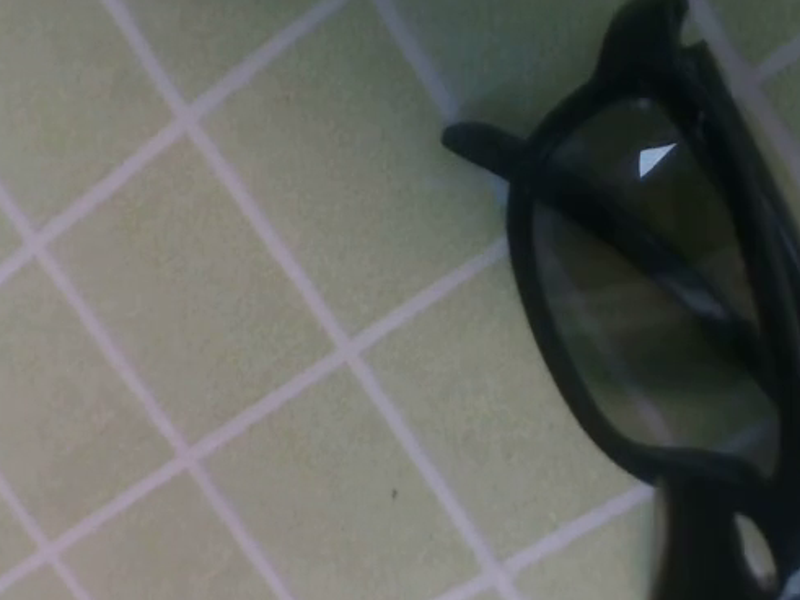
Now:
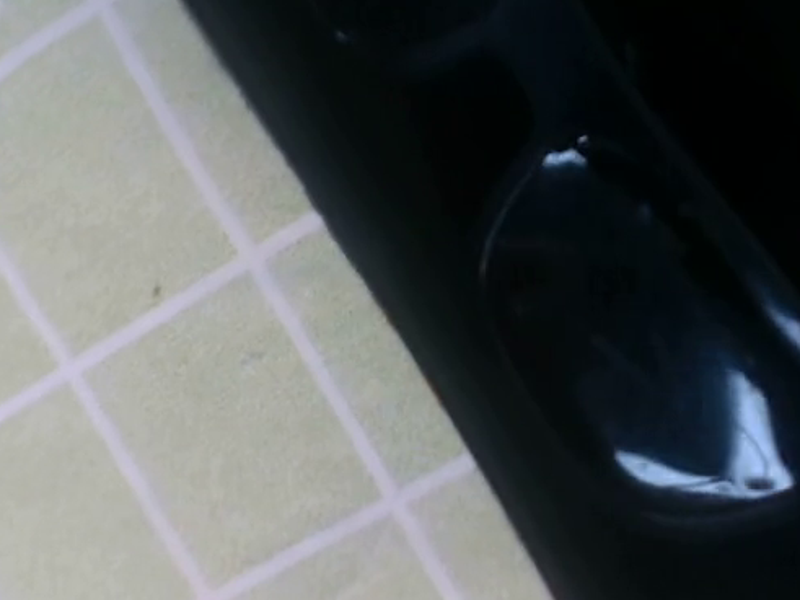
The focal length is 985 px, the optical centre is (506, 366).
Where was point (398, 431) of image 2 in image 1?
out of view
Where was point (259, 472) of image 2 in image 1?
out of view
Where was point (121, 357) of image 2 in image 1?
out of view
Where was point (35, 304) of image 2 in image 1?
out of view
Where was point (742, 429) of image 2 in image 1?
out of view
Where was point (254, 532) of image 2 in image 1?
out of view
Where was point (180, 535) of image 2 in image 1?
out of view
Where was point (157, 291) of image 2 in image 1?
out of view
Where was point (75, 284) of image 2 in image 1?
out of view
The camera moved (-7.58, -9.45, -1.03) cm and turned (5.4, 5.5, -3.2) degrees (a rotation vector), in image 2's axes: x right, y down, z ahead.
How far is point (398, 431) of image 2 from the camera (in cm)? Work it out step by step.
Same point in image 1: out of view, so can't triangulate
Depth by eye ≈ 17.4 cm
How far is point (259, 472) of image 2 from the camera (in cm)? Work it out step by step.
Same point in image 1: out of view, so can't triangulate
Depth by eye ≈ 17.7 cm
